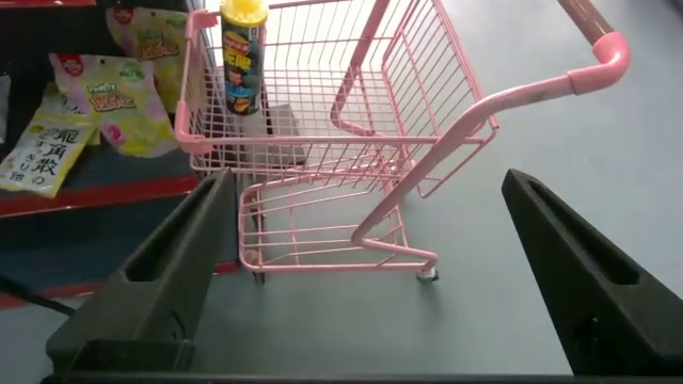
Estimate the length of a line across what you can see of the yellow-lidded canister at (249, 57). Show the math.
Physical size: about 6.2 cm
Edge pixels: (224, 57), (263, 57)
Size in the image = 263 - 224 = 39 px
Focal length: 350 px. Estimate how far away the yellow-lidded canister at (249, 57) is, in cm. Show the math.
Distance from the camera = focal length * physical size / size in the image = 350 * 6.2 / 39 = 55.6 cm
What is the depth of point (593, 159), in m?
1.592
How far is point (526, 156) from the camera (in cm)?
155.2
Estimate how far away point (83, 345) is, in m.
0.061
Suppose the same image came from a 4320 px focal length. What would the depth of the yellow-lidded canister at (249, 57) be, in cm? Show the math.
Distance from the camera = focal length * physical size / size in the image = 4320 * 6.2 / 39 = 686.8 cm
